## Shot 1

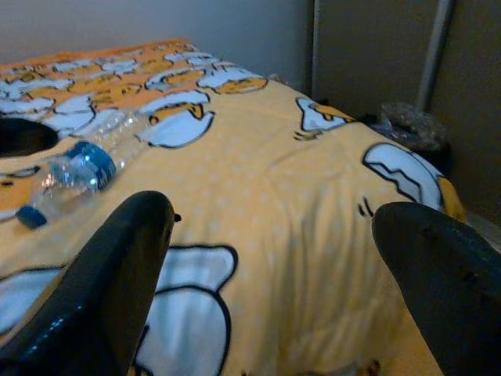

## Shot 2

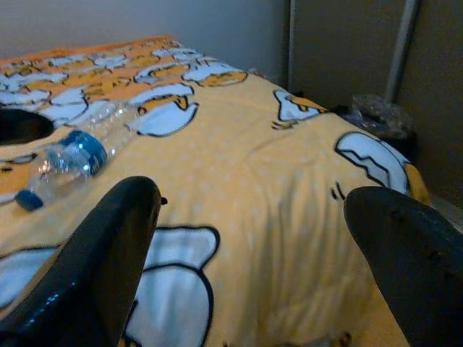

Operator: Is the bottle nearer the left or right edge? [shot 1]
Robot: left
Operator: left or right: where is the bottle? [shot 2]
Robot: left
